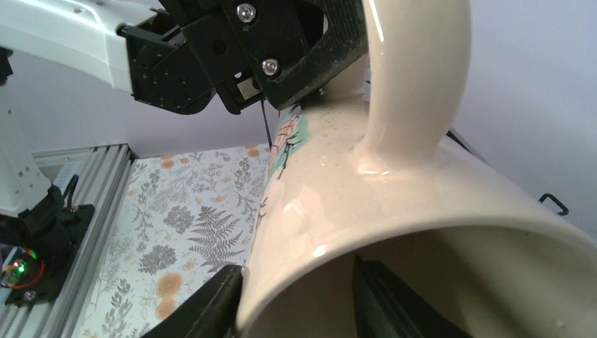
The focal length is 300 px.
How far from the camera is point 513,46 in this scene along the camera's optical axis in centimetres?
45.9

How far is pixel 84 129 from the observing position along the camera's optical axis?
28.52 inches

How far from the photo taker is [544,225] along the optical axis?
0.181 feet

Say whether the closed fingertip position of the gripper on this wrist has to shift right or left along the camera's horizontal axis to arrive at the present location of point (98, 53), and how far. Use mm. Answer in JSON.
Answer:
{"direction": "left", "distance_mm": 152}

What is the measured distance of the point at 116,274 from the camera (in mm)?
504

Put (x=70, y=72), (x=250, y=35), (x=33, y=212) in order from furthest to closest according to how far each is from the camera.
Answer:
(x=70, y=72), (x=33, y=212), (x=250, y=35)

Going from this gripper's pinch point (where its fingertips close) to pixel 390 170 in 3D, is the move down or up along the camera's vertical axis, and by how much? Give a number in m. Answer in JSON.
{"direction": "up", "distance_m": 0.034}

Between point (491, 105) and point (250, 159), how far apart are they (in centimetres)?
49.7

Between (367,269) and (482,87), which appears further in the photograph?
(482,87)

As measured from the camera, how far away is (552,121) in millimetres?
415

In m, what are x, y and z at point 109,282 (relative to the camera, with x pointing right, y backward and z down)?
(-0.314, -0.494, 0.182)

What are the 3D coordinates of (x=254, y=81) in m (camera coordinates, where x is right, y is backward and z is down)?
(-0.021, -0.143, -0.043)

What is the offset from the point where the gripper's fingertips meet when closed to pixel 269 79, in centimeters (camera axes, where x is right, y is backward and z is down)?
(-1.4, -2.5, -7.1)

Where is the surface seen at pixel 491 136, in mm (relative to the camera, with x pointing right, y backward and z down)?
(339, -530, -63)

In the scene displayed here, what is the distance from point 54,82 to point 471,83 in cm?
84.8

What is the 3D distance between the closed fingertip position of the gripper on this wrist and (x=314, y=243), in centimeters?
4.3

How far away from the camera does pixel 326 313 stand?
113 millimetres

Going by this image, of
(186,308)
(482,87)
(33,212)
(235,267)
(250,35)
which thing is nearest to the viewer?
(186,308)

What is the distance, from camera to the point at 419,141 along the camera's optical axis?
6.4 centimetres

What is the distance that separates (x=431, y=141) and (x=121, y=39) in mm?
227

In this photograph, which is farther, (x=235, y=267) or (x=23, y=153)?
(x=23, y=153)

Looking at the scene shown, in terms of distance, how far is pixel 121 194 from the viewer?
2.108 ft

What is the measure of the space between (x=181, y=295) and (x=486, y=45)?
0.653m

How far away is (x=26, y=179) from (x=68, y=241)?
0.165 meters

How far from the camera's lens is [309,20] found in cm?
11.9

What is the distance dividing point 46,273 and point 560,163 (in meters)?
0.796
